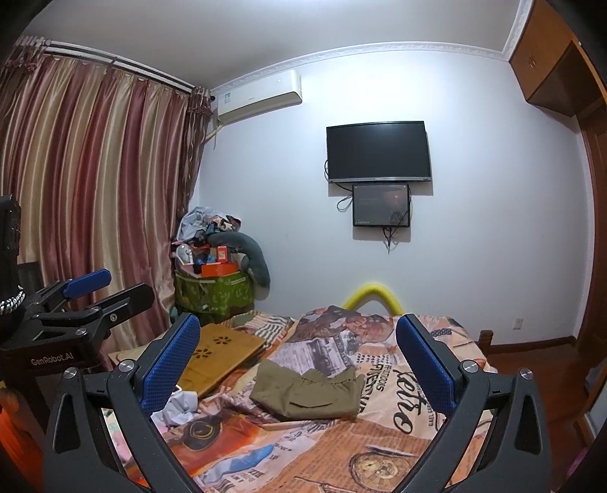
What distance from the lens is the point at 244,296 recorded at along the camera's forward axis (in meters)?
1.847

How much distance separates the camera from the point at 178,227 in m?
1.956

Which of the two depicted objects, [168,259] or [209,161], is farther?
[209,161]

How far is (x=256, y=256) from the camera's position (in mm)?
1843

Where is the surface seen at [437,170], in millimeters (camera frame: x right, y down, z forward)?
(991, -569, 1355)

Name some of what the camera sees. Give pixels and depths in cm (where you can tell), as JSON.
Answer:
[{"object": "wooden lap desk", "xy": [216, 356], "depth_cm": 81.4}, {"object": "striped curtain", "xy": [94, 189]}]

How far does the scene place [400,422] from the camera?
390mm

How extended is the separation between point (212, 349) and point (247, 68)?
2.377 meters

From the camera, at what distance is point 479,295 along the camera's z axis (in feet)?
4.306

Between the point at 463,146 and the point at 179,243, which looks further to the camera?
the point at 179,243

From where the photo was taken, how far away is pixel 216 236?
6.058ft

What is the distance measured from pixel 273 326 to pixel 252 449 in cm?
83.4

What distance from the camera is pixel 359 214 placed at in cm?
155.8

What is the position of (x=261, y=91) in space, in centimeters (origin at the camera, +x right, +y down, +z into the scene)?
(-31.0, -141.0, 168.7)

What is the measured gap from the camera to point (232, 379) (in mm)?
724

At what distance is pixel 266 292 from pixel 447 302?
1478mm

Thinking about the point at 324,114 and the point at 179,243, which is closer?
the point at 324,114

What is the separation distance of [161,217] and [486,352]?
2.449m
